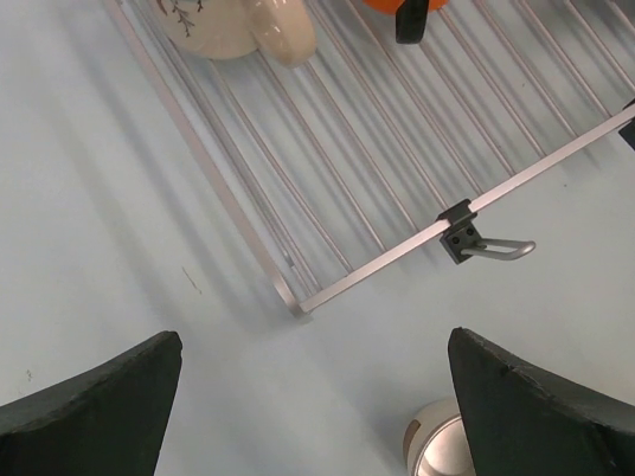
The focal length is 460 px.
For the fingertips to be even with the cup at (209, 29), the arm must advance 21 cm.
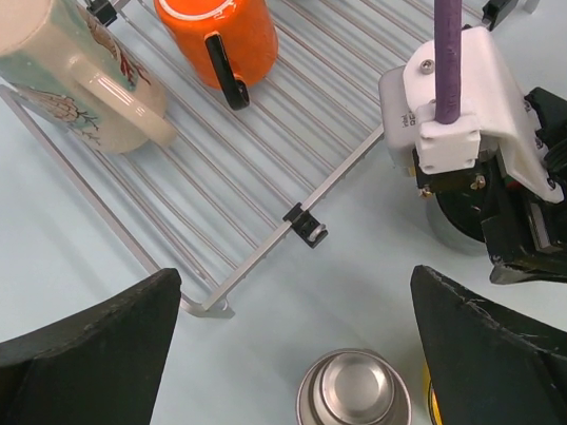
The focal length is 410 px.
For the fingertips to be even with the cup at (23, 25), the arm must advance 19 cm.
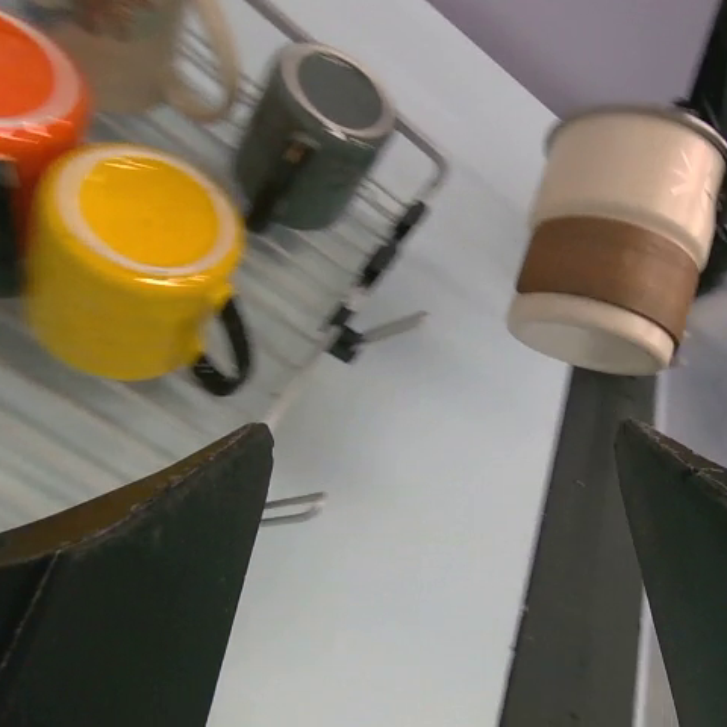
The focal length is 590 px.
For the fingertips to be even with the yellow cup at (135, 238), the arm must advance 12 cm.
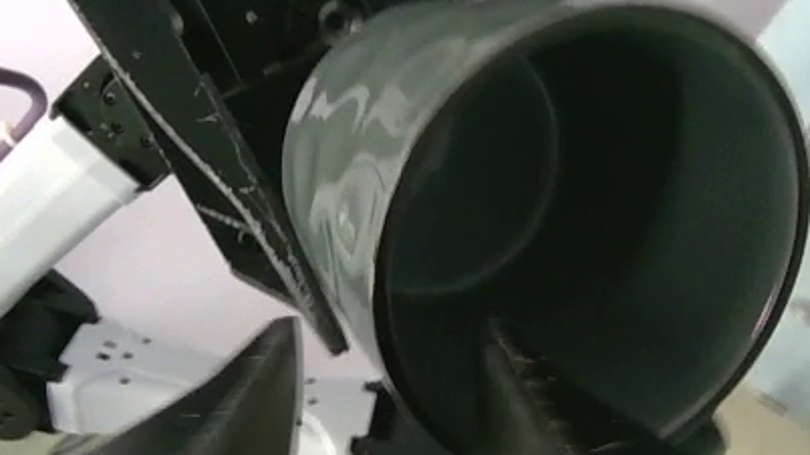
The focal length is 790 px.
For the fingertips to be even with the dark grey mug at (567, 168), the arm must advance 5 cm.
